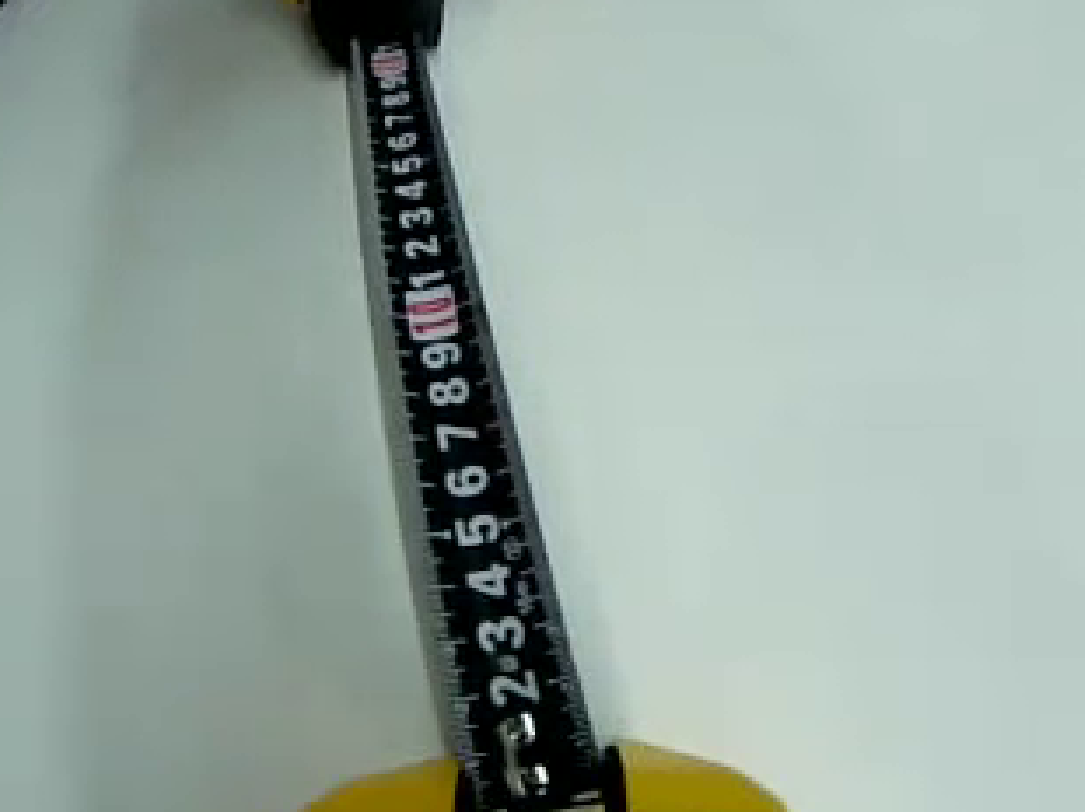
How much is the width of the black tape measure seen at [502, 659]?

2.3 cm

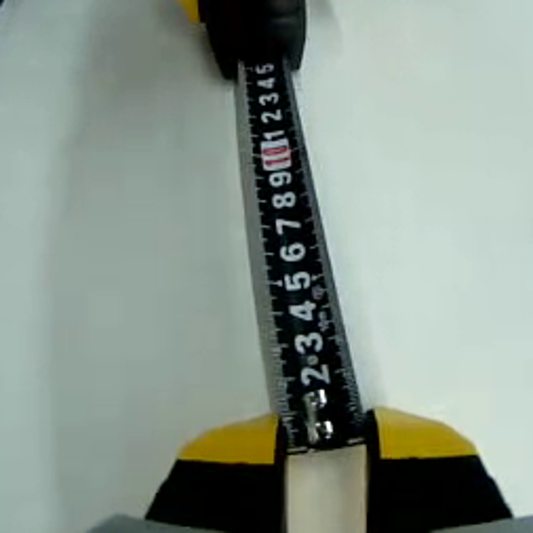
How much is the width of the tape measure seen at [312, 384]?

2.4 cm

